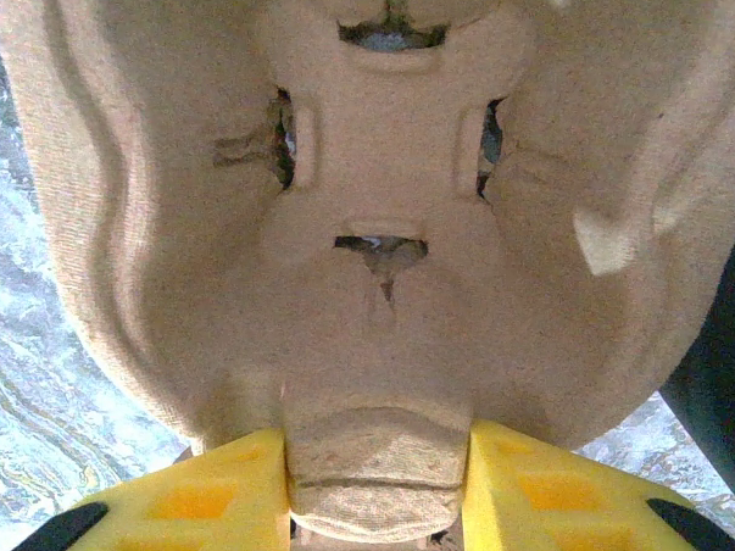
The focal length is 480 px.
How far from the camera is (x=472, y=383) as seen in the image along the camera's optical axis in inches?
3.31

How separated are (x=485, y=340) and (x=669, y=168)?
4.1 centimetres

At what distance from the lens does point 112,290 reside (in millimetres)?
72

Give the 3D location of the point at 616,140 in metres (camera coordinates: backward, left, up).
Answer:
(-0.073, -0.039, 0.021)

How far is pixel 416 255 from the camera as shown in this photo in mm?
106

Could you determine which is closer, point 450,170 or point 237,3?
point 237,3

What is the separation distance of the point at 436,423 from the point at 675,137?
0.057 meters

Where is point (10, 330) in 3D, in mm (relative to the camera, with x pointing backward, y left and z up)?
(-147, 111, -17)

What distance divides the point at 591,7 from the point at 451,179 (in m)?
0.040

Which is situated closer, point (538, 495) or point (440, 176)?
point (538, 495)

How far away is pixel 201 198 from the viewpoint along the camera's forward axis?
80 millimetres

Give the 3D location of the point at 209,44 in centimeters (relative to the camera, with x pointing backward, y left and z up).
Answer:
(-7.5, 2.5, 3.7)

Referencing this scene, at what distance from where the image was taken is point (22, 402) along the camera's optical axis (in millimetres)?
157

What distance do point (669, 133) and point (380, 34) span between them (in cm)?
5.6

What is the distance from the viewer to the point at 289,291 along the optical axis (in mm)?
95

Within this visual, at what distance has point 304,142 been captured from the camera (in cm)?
9.8

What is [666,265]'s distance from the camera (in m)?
0.074

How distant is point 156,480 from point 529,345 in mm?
66

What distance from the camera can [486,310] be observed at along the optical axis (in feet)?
0.310

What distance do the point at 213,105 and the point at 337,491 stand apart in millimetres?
69
